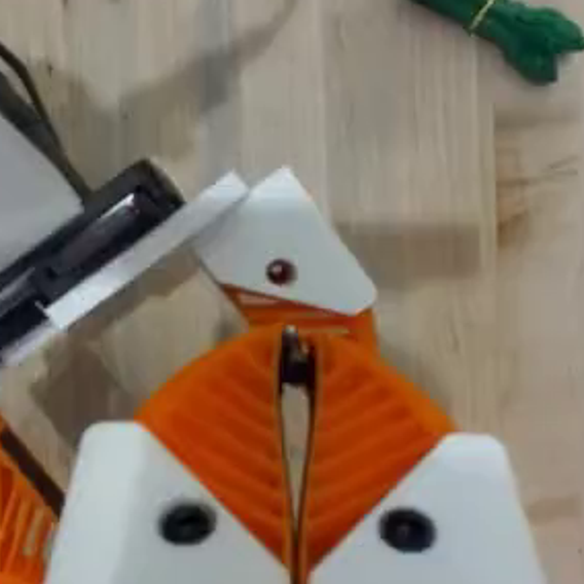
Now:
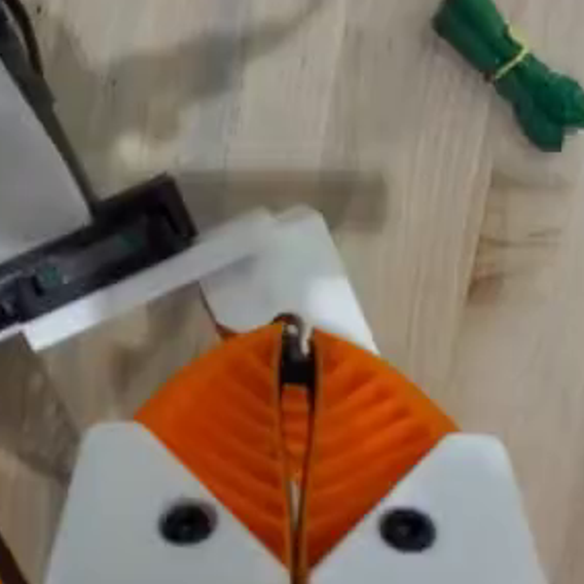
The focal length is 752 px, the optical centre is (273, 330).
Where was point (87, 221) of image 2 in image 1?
[80, 208]
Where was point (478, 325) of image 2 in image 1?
[514, 266]
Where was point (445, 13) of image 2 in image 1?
out of view
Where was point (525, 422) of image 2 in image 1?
out of view
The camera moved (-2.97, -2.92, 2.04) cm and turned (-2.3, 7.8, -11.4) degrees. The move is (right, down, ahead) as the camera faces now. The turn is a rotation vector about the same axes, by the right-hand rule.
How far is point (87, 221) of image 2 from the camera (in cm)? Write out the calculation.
Same point in image 1: (80, 208)
Lens distortion: small
Without the rotation = (80, 208) rotated by (2.3, -7.8, 11.4) degrees = (-2, 123)
Disparity in y = 123 − 221 = -98 px
Pixels from centre = 123 − 330 = -207 px
Depth = (focal length × move down − pixels from centre × move ahead) / disparity = (752 × (-2.92) − (-207) × 2.04) / (-98) = (-2195.84 − (-422.28)) / (-98) = -1773.56 / (-98) = 18.1 cm
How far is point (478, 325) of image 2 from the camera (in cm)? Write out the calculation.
Same point in image 1: (514, 266)
Lens distortion: small
Without the rotation = (514, 266) rotated by (2.3, -7.8, 11.4) degrees = (417, 276)
Disparity in x = 417 − 478 = -61 px
Pixels from centre = 417 − 273 = 144 px
Depth = (focal length × move right − pixels from centre × move ahead) / disparity = (752 × (-2.97) − 144 × 2.04) / (-61) = (-2233.44 − 293.76) / (-61) = -2527.2 / (-61) = 41.4 cm
